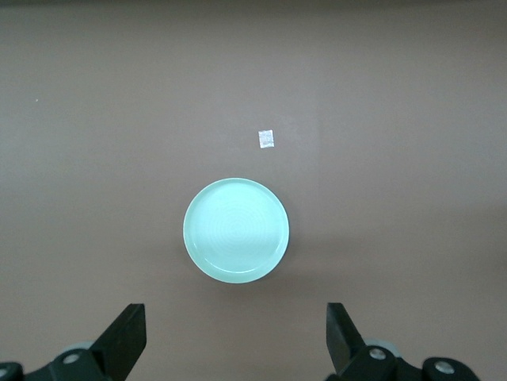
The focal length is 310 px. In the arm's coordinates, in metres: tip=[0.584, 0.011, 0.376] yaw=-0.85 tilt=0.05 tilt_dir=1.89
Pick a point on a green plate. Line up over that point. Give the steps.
Green plate: at (236, 221)
Where the gripper would land: (260, 214)
Offset right in the picture ≈ -0.043 m
Offset up in the picture ≈ -0.013 m
Picture right, in the arm's axes = (cos(yaw), sin(yaw)) = (cos(-0.85), sin(-0.85)) = (0.660, -0.751)
Picture up, in the arm's axes = (-sin(yaw), cos(yaw)) = (0.751, 0.660)
Move = offset right · picture right + offset up · picture up = -0.043 · (0.660, -0.751) + (-0.013) · (0.751, 0.660) = (-0.038, 0.024) m
Target = tip + move = (0.584, 0.011) + (-0.038, 0.024) = (0.546, 0.035) m
Length of the move = √((-0.038)² + 0.024²) = 0.045 m
Already lined up (within 0.02 m)? 0.045 ≥ 0.02, so no
